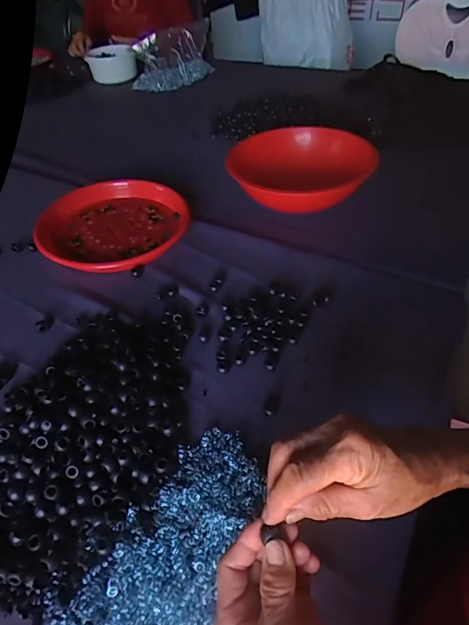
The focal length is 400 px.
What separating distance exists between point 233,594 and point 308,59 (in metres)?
1.651

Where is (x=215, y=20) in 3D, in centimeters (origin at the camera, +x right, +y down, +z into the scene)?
(-11.5, -175.6, 242.3)

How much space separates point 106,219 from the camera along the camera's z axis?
67.3 centimetres

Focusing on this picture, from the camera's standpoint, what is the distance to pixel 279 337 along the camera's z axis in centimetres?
48.5

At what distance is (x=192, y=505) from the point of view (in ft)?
1.151

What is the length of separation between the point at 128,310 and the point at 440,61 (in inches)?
62.65

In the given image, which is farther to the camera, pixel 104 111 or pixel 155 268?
pixel 104 111

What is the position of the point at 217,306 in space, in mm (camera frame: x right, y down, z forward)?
(-23, -8, 528)

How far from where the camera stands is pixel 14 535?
1.101 feet

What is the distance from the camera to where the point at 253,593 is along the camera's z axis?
0.263 m

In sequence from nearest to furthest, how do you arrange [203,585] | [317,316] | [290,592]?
[290,592], [203,585], [317,316]

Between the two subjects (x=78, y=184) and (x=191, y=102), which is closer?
(x=78, y=184)

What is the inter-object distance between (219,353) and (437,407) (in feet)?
0.800

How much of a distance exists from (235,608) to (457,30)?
5.632 ft

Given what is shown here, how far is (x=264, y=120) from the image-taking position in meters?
0.889

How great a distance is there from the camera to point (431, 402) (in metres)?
0.435

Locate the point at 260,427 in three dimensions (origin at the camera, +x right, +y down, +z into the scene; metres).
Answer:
(0.027, 0.118, 0.416)

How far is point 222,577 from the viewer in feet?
0.875

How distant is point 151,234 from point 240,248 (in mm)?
153

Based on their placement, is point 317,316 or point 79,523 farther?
point 317,316

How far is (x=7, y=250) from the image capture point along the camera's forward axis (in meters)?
0.642

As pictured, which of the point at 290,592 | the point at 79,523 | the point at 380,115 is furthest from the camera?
the point at 380,115

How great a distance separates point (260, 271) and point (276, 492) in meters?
0.368
